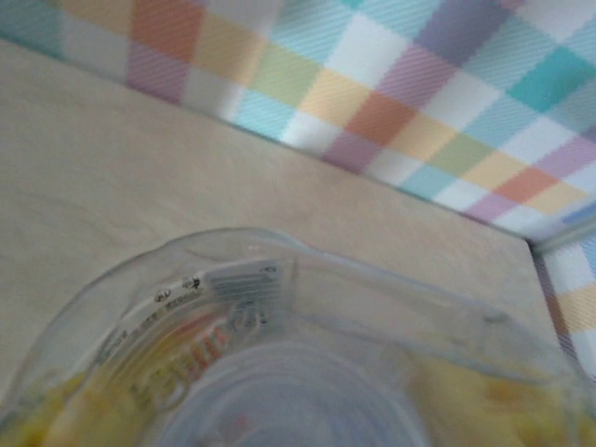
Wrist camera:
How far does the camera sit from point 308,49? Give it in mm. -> 508 millimeters
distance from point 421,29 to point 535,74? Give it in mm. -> 191 millimeters
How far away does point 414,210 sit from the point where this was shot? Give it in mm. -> 728 millimeters
